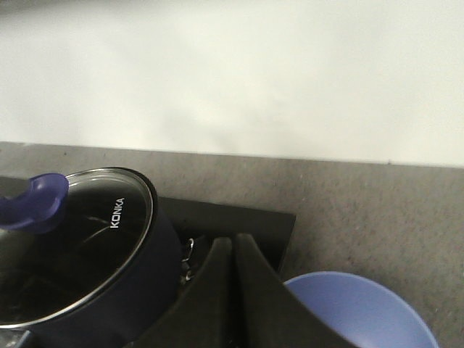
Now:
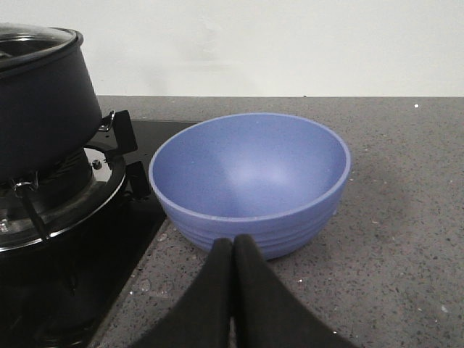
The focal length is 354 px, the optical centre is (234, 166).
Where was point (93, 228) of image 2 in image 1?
out of view
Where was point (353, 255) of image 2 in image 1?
out of view
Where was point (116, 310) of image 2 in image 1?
out of view
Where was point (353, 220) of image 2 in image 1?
out of view
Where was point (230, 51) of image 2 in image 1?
[301, 116]
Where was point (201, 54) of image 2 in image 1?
[271, 119]
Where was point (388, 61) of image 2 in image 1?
out of view
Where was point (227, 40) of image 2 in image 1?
[298, 107]
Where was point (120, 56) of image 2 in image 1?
[189, 121]
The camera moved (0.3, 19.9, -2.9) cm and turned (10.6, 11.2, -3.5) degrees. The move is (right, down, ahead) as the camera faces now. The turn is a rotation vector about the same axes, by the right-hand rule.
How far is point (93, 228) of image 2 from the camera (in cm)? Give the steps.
Match in image 1: out of view, so can't triangulate
Estimated depth: about 31.6 cm
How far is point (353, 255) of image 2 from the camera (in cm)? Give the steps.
Match in image 1: out of view, so can't triangulate
Estimated depth: about 26.6 cm
